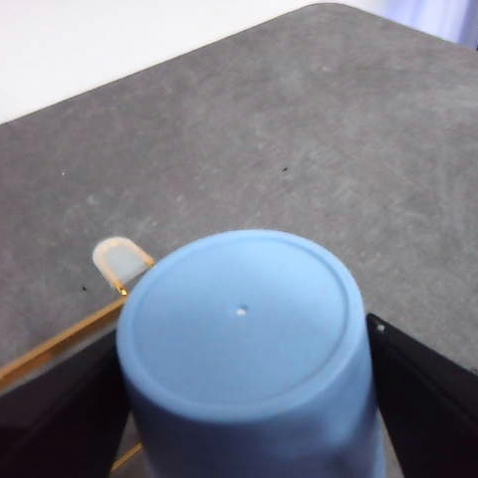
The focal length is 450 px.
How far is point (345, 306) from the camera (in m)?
0.099
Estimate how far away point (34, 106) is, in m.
0.550
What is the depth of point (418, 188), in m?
0.441
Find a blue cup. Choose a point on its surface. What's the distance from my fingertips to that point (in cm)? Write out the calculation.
Where the fingertips would meet: at (252, 330), depth ≈ 13.3 cm
Blue cup: at (244, 349), depth ≈ 9.3 cm
Forward = object depth - fingertip depth = 9.3 - 13.3 = -4.0 cm
Right of the fingertips ≈ -0.2 cm
Down from the fingertips ≈ -0.4 cm
Total distance = √(forward² + right² + down²) = √((-4.0)² + (-0.2)² + (-0.4)²) = 4.0 cm
